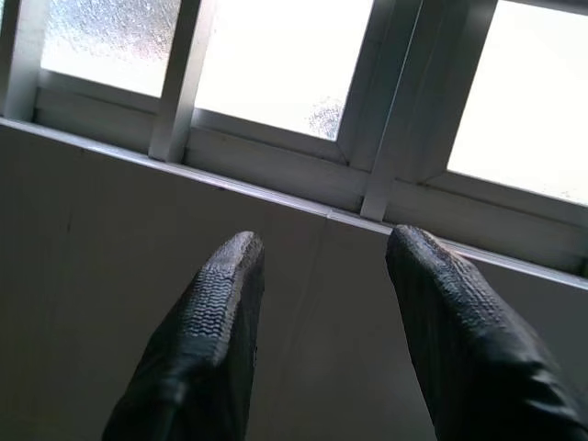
Give the depth of the surface at [553, 208] relative to the camera. -> 29.4 centimeters
how far away is the surface at [424, 84] from the camera in this shot -> 29.5 centimeters
Next: the surface at [293, 228] or the surface at [204, 125], which is closer to the camera? -> the surface at [293, 228]
At what distance from the camera does the surface at [69, 322] appear? -> 28.6 centimeters
How far into the scene is the surface at [366, 22], counting from the camera? -> 32.9 centimeters
Give an estimate of the distance between the surface at [424, 84] and the surface at [293, 228]. -> 16.1 centimeters
